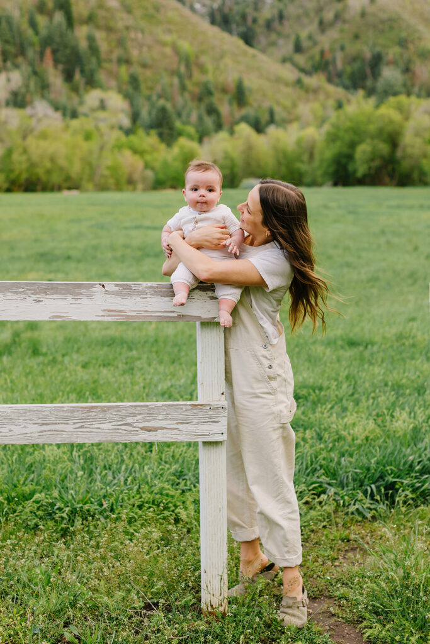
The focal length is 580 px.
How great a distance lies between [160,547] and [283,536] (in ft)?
3.04

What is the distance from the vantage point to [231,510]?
10.2ft

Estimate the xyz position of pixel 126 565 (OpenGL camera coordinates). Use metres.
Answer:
(-0.49, -1.34, -3.19)

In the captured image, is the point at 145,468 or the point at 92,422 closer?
the point at 92,422

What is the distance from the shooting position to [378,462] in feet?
13.8

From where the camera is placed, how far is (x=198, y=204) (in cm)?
287

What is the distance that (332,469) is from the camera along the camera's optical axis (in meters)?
4.23

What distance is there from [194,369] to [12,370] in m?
2.11

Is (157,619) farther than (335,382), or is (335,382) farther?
(335,382)

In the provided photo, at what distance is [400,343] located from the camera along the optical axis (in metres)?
7.65

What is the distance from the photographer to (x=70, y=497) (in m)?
3.86

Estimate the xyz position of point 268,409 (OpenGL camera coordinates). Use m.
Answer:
(0.26, -0.43, -2.81)

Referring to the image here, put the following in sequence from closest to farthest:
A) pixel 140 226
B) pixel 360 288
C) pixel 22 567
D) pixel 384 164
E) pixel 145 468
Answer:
1. pixel 22 567
2. pixel 145 468
3. pixel 360 288
4. pixel 140 226
5. pixel 384 164

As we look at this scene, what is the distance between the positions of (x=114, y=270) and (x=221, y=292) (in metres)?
10.8

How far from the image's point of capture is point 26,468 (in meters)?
4.22

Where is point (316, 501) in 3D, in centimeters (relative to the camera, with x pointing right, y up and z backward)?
(71, -125, -404)

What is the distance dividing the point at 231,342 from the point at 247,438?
481 millimetres

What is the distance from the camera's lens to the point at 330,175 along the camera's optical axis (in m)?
71.6

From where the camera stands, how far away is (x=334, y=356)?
23.3ft

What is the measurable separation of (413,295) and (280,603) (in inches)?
353

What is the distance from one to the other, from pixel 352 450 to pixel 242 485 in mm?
1609

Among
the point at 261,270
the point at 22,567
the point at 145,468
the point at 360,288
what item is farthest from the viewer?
the point at 360,288

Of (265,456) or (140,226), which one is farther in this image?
(140,226)
